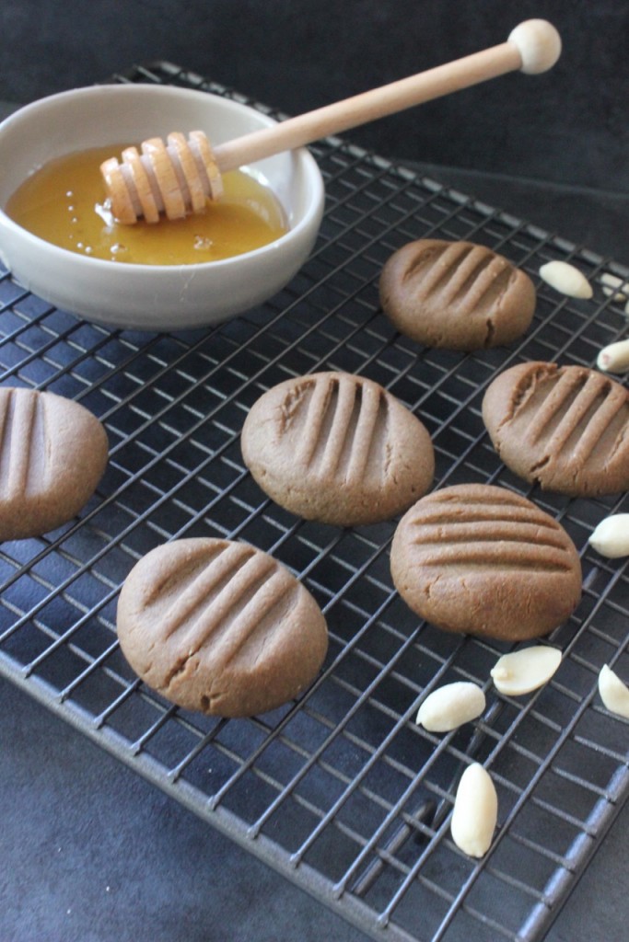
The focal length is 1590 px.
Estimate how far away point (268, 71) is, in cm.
52.8
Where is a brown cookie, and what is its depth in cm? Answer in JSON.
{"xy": [221, 626], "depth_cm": 36.3}
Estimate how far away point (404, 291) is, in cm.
44.8
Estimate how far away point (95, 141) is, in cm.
46.4
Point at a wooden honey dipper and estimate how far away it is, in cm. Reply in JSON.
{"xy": [203, 166], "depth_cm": 43.6}
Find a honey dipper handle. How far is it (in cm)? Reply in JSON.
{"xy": [398, 96], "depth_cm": 45.3}
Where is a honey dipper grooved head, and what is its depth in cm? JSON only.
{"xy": [162, 179], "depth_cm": 43.1}
